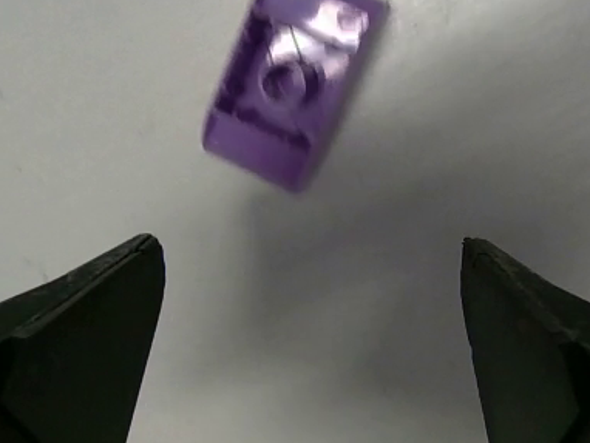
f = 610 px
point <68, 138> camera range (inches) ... 8.1
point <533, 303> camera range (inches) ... 3.9
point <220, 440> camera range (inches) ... 8.9
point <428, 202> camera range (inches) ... 7.2
